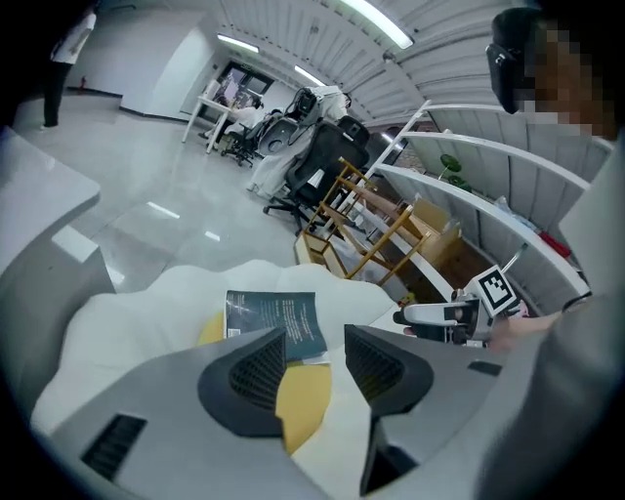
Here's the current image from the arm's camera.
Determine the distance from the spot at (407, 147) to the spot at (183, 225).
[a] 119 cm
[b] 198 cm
[b] 198 cm
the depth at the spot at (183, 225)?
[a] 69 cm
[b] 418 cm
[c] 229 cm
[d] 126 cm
[a] 69 cm
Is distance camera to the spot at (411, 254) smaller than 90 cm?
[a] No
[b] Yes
[b] Yes
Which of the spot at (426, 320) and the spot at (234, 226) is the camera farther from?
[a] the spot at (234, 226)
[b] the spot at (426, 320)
[a] the spot at (234, 226)
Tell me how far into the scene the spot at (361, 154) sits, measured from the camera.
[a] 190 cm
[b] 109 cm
[b] 109 cm
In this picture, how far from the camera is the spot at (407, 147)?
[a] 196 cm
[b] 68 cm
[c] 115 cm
[c] 115 cm
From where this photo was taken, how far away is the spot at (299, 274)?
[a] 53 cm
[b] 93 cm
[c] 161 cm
[a] 53 cm
